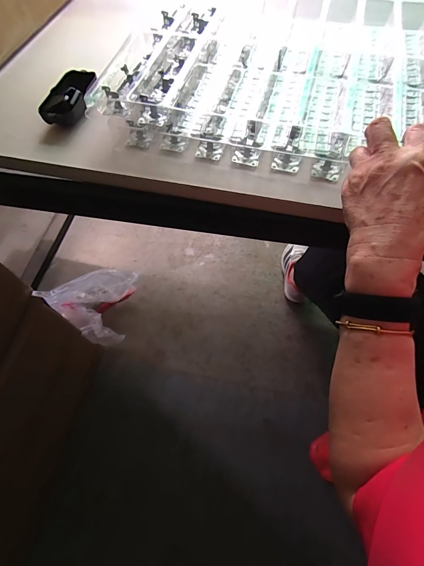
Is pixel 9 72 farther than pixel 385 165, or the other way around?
pixel 9 72

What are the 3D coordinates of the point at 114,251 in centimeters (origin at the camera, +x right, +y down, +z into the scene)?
(-37.1, -12.1, 114.6)

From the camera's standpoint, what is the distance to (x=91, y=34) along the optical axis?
58.8 cm

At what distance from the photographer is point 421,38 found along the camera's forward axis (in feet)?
1.47

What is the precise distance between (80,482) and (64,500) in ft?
0.16

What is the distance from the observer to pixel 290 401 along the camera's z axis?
93.0cm

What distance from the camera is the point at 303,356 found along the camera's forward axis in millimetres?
979

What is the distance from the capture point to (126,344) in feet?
3.31

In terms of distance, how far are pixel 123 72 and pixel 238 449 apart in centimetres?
92.0

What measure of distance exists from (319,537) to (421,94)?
964 millimetres

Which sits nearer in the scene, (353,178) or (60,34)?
(353,178)

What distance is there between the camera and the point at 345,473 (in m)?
0.27

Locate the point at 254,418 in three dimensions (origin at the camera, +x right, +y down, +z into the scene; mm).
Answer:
(129, 411, 915)

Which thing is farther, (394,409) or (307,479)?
(307,479)

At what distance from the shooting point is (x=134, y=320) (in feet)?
3.43

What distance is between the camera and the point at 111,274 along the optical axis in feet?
3.40

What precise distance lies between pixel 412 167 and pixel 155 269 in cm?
96.3

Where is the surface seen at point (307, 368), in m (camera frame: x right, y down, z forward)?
(0.304, 0.271, 0.960)

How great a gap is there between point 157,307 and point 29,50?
2.477ft

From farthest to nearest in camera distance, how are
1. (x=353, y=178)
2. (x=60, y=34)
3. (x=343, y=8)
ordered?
1. (x=60, y=34)
2. (x=343, y=8)
3. (x=353, y=178)

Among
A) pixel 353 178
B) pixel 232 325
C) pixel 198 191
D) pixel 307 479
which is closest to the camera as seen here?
pixel 353 178

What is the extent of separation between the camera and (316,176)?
1.250 feet

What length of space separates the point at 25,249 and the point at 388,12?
1290mm
